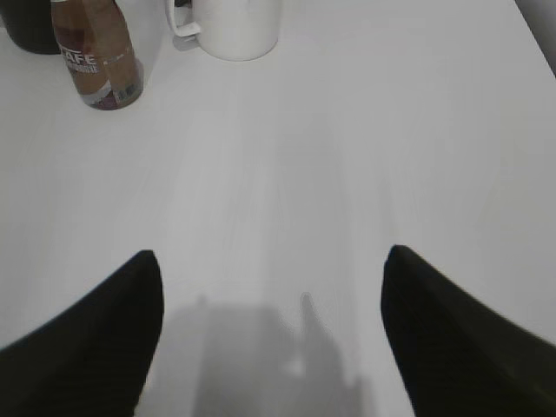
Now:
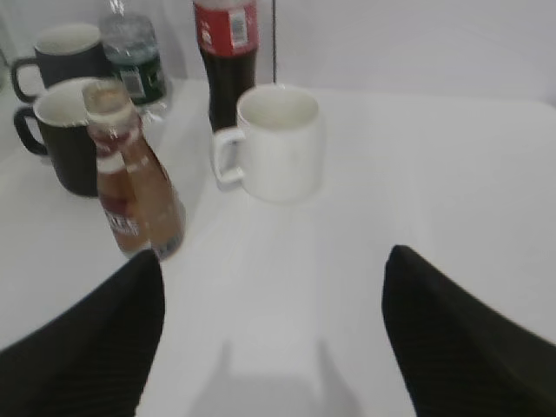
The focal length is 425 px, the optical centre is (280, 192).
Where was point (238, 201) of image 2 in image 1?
[196, 58]
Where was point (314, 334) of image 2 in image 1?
[270, 165]
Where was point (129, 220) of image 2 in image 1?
[86, 55]
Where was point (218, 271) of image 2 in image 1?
[179, 117]
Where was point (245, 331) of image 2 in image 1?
[206, 163]
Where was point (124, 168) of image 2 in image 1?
out of view
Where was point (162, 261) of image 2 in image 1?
[123, 108]
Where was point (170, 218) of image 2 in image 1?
[128, 61]
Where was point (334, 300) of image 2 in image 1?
[288, 139]
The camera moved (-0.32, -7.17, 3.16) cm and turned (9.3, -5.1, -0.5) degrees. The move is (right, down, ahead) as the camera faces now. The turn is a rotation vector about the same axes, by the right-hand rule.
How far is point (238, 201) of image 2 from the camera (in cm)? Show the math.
Same point in image 1: (196, 58)
Lens distortion: small
With the camera's turn undone = (196, 58) rotated by (-9.3, 5.1, 0.5) degrees = (238, 132)
Disparity in y = 132 - 201 = -69 px
Pixels from centre = 132 - 192 = -60 px
Depth = (focal length · move down - pixels from centre · move ahead) / disparity = (425 · (-7.17) - (-60) · 3.16) / (-69) = (-3047.25 - (-189.6)) / (-69) = -2857.65 / (-69) = 41.4 cm
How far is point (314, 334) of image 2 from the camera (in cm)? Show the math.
Same point in image 1: (270, 165)
Lens distortion: small
With the camera's turn undone = (270, 165) rotated by (-9.3, 5.1, 0.5) degrees = (308, 234)
Disparity in y = 234 - 334 = -100 px
Pixels from centre = 234 - 192 = 42 px
Depth = (focal length · move down - pixels from centre · move ahead) / disparity = (425 · (-7.17) - 42 · 3.16) / (-100) = (-3047.25 - 132.72) / (-100) = -3179.97 / (-100) = 31.8 cm
